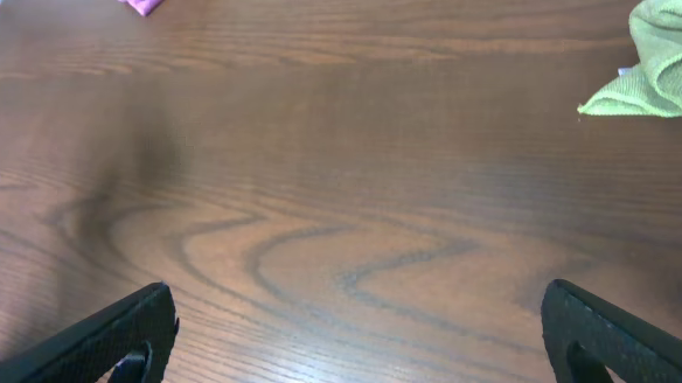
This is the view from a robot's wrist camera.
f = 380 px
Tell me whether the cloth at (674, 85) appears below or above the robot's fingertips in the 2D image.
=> The cloth at (674, 85) appears above the robot's fingertips in the 2D image.
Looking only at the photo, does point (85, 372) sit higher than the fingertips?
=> No.
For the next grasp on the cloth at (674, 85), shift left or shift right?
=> To line up with the cloth at (674, 85), the gripper must shift right.
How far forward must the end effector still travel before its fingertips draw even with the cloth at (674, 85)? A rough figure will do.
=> The approach depth from the fingertips to the cloth at (674, 85) is about 8 in.
